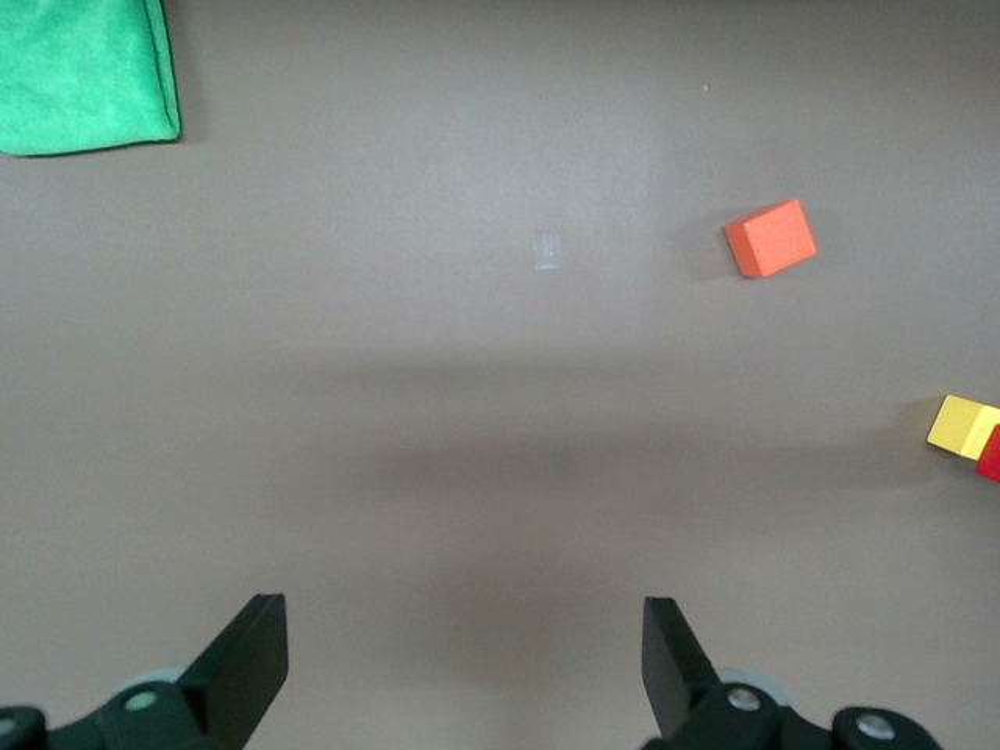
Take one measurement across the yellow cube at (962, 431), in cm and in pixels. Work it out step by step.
Physical size ~ 5.0 cm
Edges: (954, 452), (974, 402)
Apparent size = sqrt((974 - 954)**2 + (452 - 402)**2) = 54 px
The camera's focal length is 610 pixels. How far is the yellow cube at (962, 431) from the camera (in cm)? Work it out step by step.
Depth = focal length * physical size / apparent size = 610 * 5.0 / 54 = 56.5 cm
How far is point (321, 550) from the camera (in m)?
0.602
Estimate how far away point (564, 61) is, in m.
0.521
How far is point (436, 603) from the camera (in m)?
0.614
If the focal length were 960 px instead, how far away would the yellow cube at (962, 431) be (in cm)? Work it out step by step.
Depth = focal length * physical size / apparent size = 960 * 5.0 / 54 = 88.9 cm
